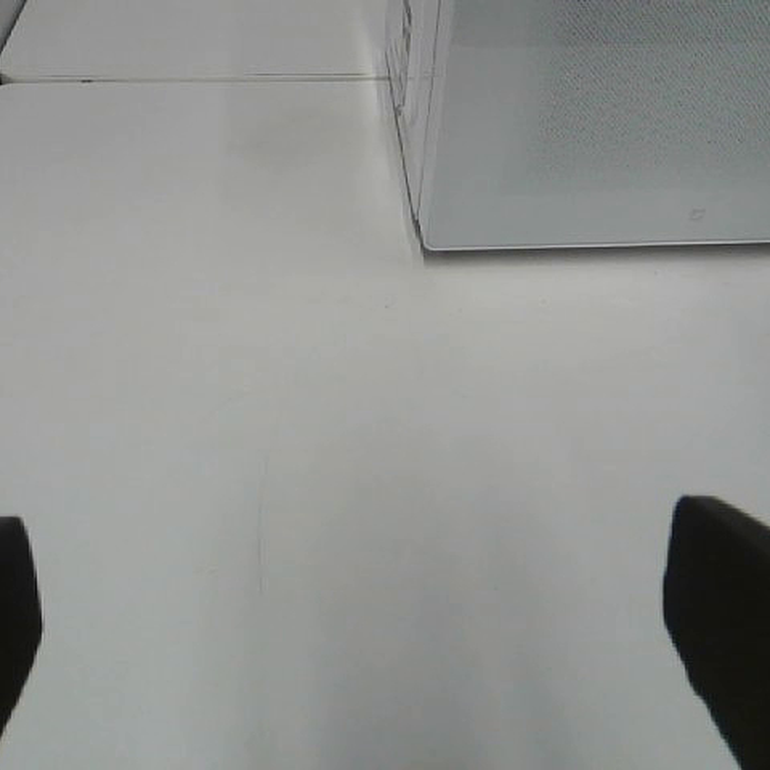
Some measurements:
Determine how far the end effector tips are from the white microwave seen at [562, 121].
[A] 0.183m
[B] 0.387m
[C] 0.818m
[B]
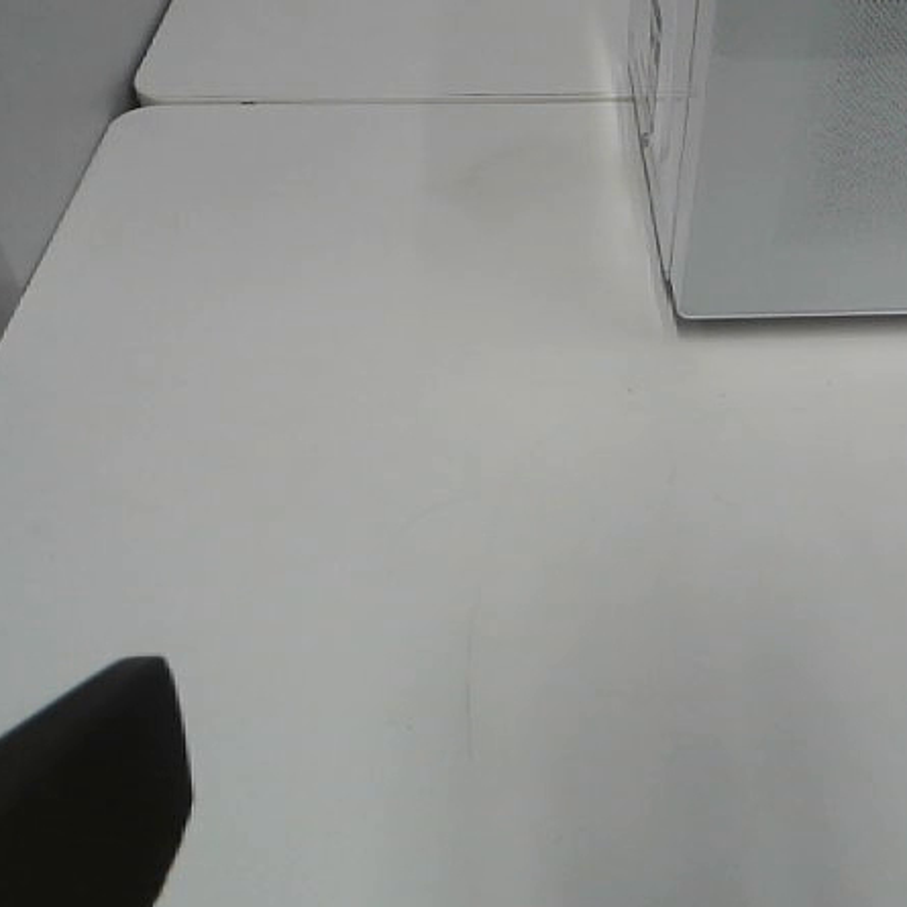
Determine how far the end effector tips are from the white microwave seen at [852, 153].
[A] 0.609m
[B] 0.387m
[B]
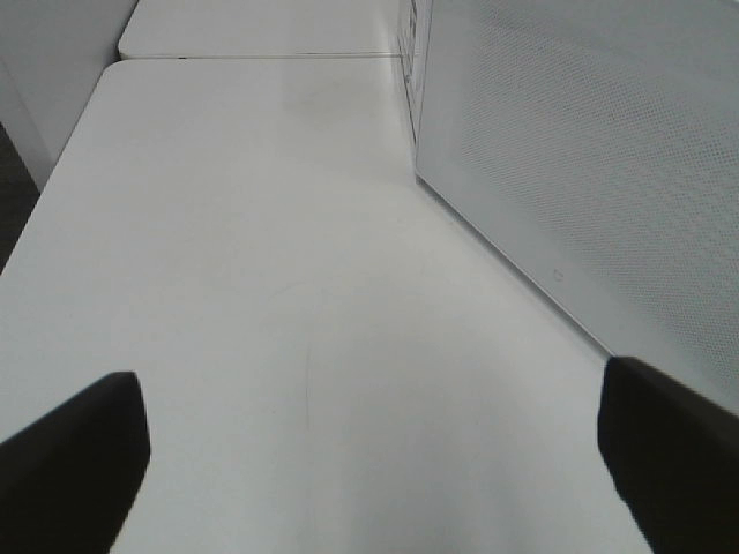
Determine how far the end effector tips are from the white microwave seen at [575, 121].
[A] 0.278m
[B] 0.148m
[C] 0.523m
[A]
